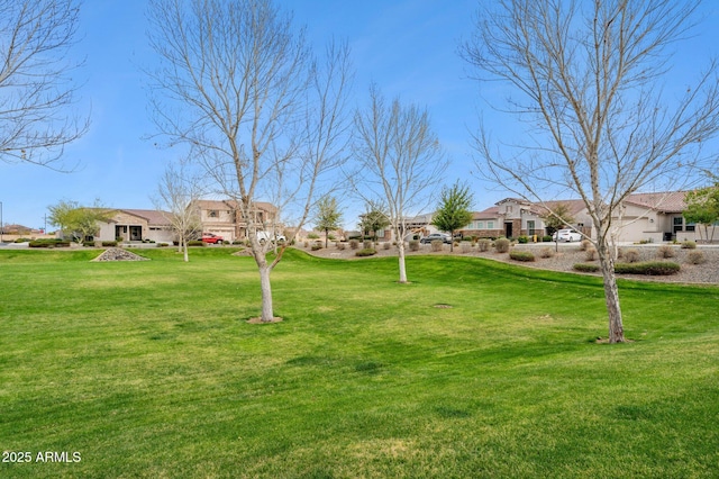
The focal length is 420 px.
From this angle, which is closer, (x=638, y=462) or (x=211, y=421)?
(x=638, y=462)

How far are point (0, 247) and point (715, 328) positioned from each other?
5594 cm

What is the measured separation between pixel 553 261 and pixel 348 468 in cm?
2426

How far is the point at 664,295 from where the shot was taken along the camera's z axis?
642 inches

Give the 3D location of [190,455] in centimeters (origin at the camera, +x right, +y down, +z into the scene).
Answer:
(-149, 190, 370)

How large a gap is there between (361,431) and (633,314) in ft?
41.4

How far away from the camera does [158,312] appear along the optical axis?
1250 cm

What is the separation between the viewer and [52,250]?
39.9 metres

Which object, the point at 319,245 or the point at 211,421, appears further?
the point at 319,245

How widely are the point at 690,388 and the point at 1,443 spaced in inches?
282

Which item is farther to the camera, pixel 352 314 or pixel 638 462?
pixel 352 314

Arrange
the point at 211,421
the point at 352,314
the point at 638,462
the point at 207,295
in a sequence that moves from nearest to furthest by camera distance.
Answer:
1. the point at 638,462
2. the point at 211,421
3. the point at 352,314
4. the point at 207,295

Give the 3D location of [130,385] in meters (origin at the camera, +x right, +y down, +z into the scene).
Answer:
(-3.47, 2.21, 6.38)

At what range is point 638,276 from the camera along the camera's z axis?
19750 mm

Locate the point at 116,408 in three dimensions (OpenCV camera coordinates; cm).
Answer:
(-313, 217, 541)

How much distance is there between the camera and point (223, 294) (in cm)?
1667

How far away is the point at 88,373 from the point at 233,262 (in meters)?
29.8

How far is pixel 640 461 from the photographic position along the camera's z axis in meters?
3.06

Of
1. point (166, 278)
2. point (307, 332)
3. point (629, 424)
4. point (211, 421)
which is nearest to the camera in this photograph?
point (629, 424)

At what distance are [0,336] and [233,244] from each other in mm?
47055

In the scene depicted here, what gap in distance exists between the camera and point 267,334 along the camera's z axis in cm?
1009

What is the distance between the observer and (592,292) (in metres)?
17.6

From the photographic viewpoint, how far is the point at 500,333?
10.5 metres
